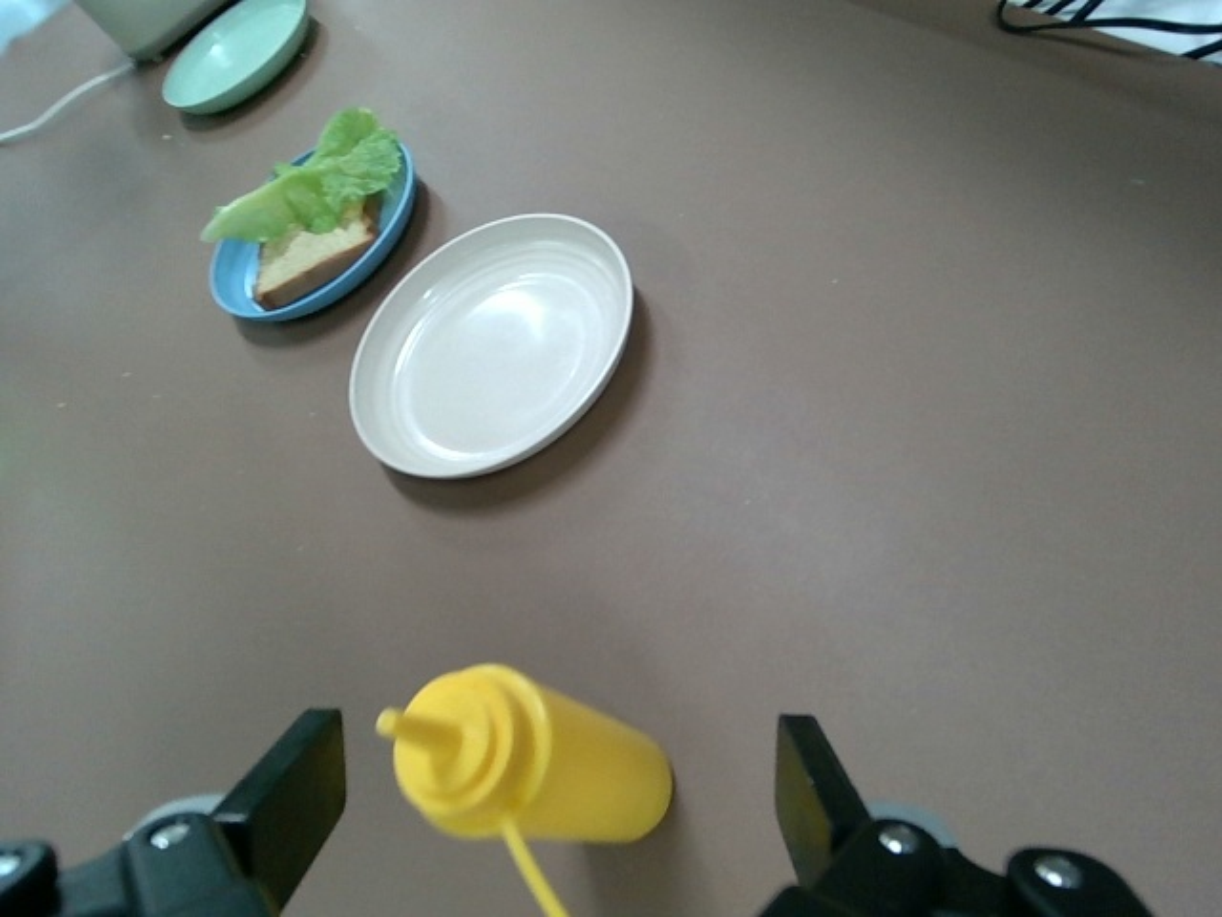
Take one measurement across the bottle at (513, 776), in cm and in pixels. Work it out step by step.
Physical size ≈ 5.4 cm
Opposite edges: (467, 837), (573, 699)
Size in the image = √((573 − 467)² + (837 − 699)²) = 174 px
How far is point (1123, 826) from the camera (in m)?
0.260
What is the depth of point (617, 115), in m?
0.561
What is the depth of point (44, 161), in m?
0.964
